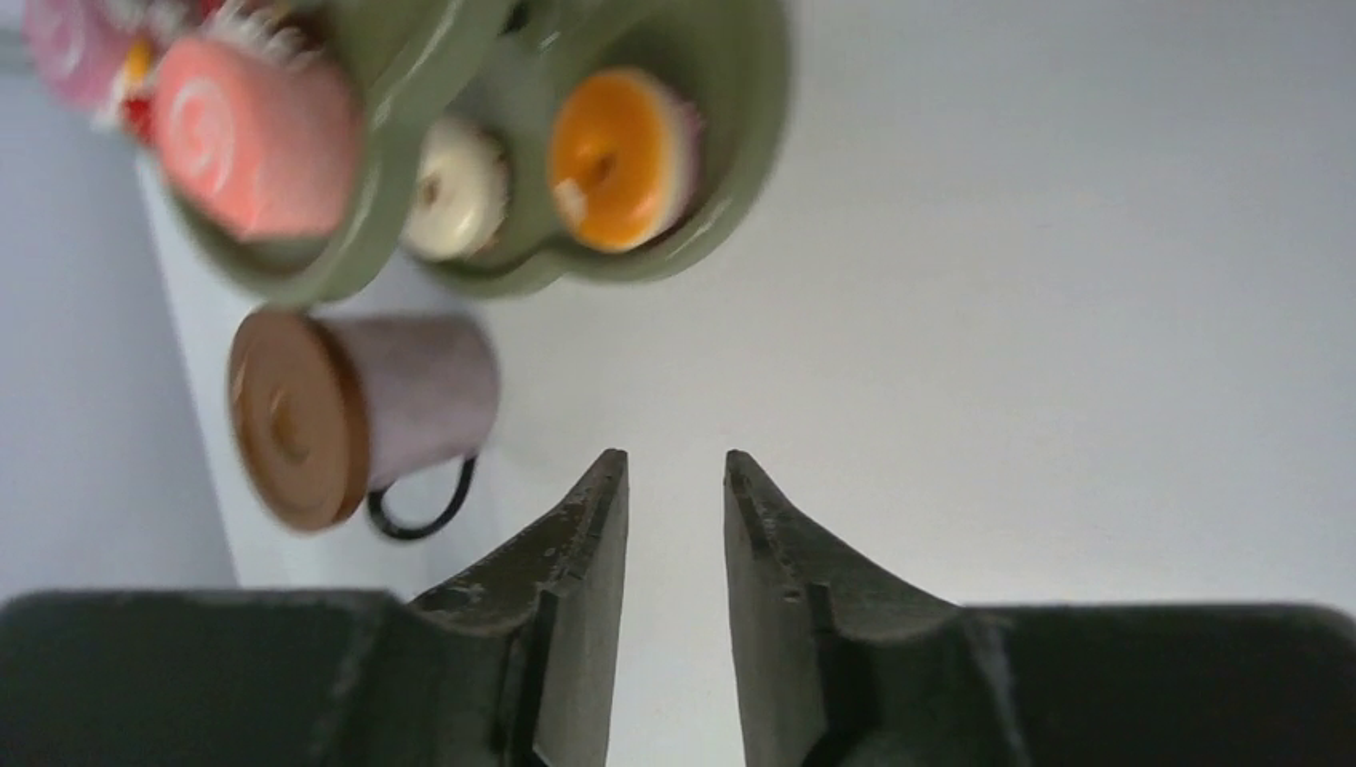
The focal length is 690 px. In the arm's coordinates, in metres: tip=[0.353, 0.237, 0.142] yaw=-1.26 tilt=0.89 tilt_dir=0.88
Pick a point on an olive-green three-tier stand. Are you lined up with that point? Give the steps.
Olive-green three-tier stand: pixel (482, 56)
Spot straight below the gripper: (877, 374)
Error right in the image ≈ -0.072 m
Error up in the image ≈ 0.096 m
Image right, in the arm's axes = (cos(yaw), sin(yaw)) = (cos(-1.26), sin(-1.26)) = (0.306, -0.952)
Image up, in the arm's axes = (-sin(yaw), cos(yaw)) = (0.952, 0.306)
Move = error right × image right + error up × image up = -0.072 × (0.306, -0.952) + 0.096 × (0.952, 0.306) = (0.069, 0.098) m
Target = tip + move = (0.353, 0.237) + (0.069, 0.098) = (0.422, 0.335) m
Distance to move = √(0.069² + 0.098²) = 0.120 m
Lined up (within 0.02 m)? 0.120 ≥ 0.02, so no
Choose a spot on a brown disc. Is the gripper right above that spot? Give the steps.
Brown disc: pixel (298, 411)
Spot straight below the gripper: (877, 374)
Error right in the image ≈ -0.240 m
Error up in the image ≈ -0.028 m
Image right, in the arm's axes = (cos(yaw), sin(yaw)) = (cos(-1.26), sin(-1.26)) = (0.306, -0.952)
Image up, in the arm's axes = (-sin(yaw), cos(yaw)) = (0.952, 0.306)
Move = error right × image right + error up × image up = -0.240 × (0.306, -0.952) + (-0.028) × (0.952, 0.306) = (-0.100, 0.220) m
Target = tip + move = (0.353, 0.237) + (-0.100, 0.220) = (0.253, 0.457) m
Distance to move = √((-0.100)² + 0.220²) = 0.242 m
Lined up (within 0.02 m)? 0.242 ≥ 0.02, so no
